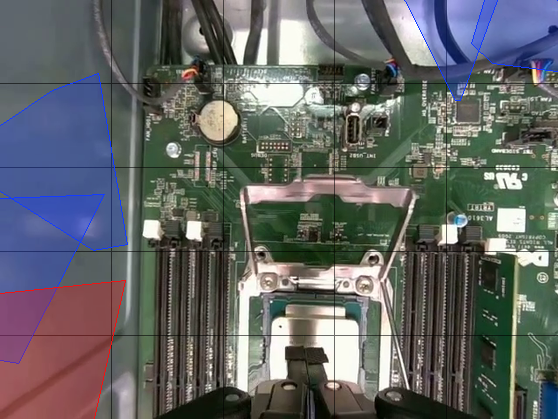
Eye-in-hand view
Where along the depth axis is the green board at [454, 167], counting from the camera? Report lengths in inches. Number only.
6.6
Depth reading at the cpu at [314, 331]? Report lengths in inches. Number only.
6.5
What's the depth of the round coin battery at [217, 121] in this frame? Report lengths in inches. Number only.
6.6
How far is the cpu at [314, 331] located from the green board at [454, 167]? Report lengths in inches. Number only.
4.1
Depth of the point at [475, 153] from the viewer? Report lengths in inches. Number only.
6.6
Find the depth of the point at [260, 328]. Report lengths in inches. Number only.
6.8
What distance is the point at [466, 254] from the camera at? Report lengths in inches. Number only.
6.2
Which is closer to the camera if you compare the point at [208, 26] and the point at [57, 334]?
point at [57, 334]
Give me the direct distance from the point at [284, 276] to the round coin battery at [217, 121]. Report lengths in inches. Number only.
3.2
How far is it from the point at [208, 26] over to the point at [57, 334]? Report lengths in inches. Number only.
6.4
